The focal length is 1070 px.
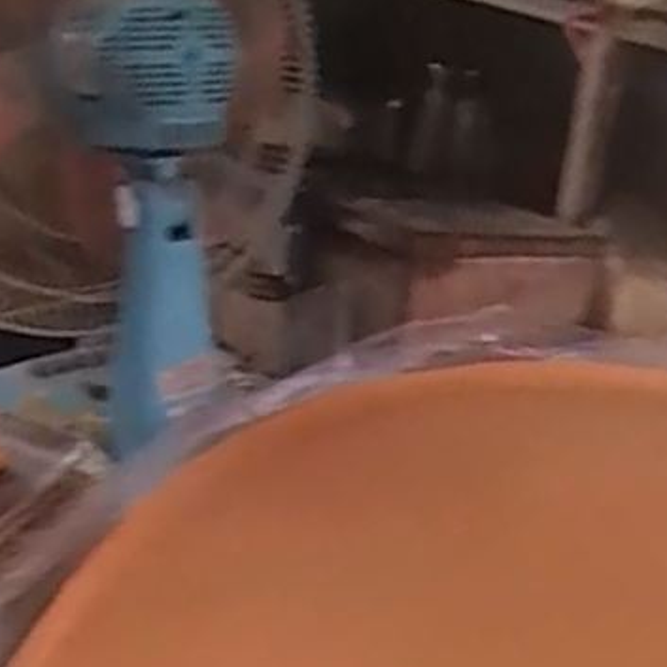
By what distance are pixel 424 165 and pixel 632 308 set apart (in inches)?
16.83

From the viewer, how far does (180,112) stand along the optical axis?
751mm

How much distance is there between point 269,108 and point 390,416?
0.39 meters

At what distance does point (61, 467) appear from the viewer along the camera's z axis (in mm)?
708

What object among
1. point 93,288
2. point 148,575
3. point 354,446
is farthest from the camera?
point 93,288

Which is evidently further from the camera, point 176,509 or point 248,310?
point 248,310

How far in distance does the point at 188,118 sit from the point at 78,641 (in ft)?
1.18

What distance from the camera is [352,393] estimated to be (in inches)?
33.49

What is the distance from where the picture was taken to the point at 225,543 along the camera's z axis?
25.87 inches

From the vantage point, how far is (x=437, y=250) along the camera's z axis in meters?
0.90

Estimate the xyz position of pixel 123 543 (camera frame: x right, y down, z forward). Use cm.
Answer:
(-12.5, 12.5, 65.2)

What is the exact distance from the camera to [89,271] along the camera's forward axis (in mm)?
847

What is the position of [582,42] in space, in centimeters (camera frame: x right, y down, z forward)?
(24.6, -28.7, 103.5)

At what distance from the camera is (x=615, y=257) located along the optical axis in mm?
1016

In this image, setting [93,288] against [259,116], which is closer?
[93,288]

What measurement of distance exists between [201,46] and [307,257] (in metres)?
0.29

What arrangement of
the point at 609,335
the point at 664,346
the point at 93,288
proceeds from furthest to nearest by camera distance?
the point at 609,335
the point at 664,346
the point at 93,288

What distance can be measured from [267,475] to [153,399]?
14.5 cm

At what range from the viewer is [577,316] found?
1006 mm

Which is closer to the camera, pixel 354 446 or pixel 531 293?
pixel 354 446

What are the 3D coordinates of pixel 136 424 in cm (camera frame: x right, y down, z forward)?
(-14.9, 6.9, 82.6)

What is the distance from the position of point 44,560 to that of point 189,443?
15.1 centimetres

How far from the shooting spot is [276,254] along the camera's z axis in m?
0.98
